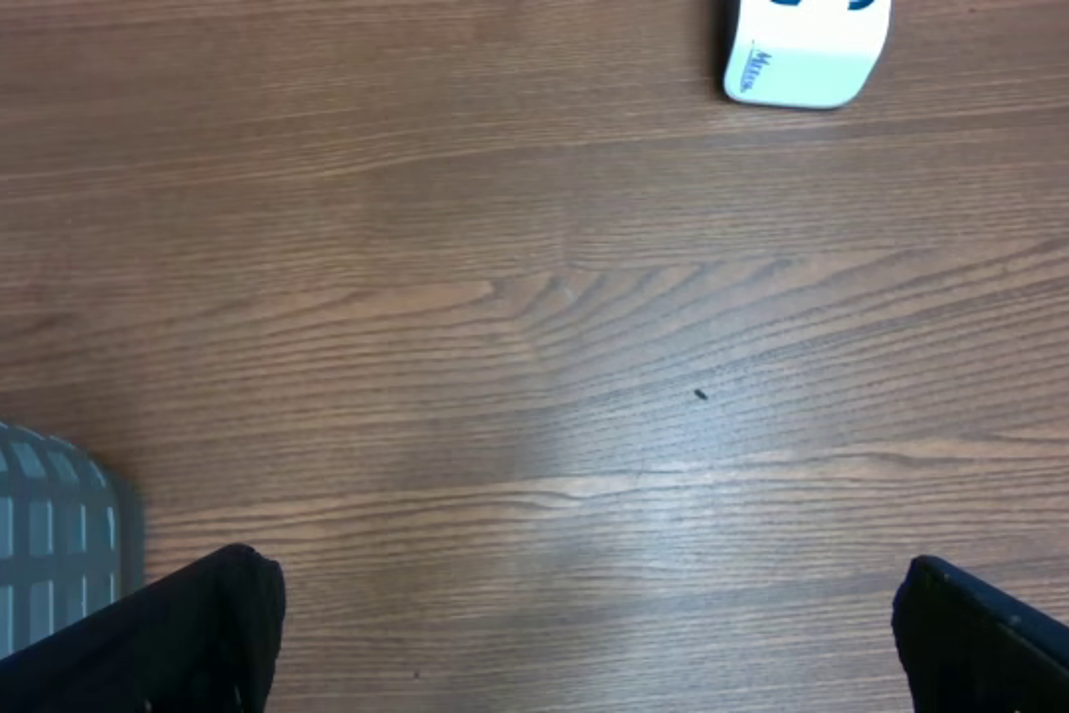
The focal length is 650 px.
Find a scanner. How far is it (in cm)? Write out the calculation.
Location: (802, 48)
Opposite edges: (725, 55), (879, 55)
Size in the image = 879 − 725 = 154 px
Physical size ≈ 9.2 cm
Depth = focal length × physical size / size in the image = 650 × 9.2 / 154 = 38.8 cm
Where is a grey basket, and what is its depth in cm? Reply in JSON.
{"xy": [24, 525], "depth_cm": 24.8}
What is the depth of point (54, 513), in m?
0.266
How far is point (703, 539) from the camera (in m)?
0.362
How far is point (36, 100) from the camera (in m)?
0.419
